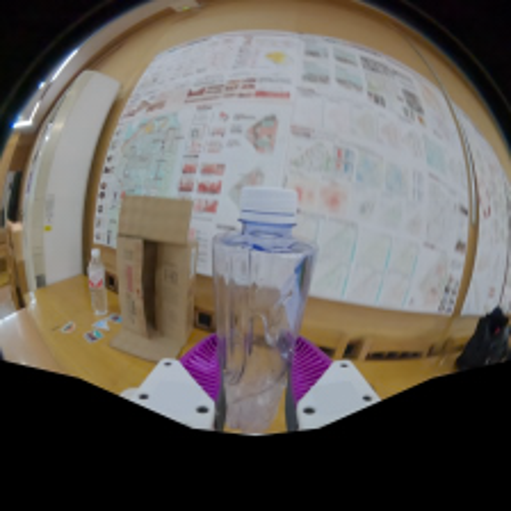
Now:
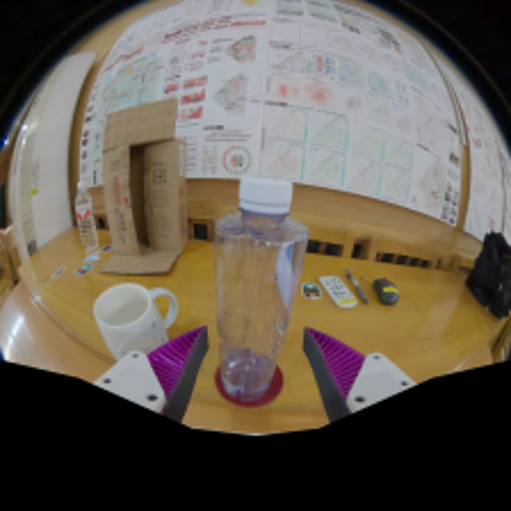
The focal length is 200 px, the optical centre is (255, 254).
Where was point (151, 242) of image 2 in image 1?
[159, 328]
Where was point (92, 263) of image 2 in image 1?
[101, 332]
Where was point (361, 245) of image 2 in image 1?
[353, 346]
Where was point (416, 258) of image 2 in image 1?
[406, 352]
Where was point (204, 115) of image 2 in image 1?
[218, 211]
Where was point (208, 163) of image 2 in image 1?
[218, 262]
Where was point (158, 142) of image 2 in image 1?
[171, 244]
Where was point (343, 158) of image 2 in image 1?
[347, 269]
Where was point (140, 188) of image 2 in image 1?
[152, 278]
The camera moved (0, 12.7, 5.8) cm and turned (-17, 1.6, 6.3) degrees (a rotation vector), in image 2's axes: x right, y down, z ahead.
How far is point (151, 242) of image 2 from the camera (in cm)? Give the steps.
In image 1: (159, 328)
Lens distortion: too large to triangulate
Depth: about 51.3 cm
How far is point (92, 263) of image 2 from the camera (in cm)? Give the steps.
In image 1: (101, 332)
Lens distortion: too large to triangulate
Depth: about 42.2 cm
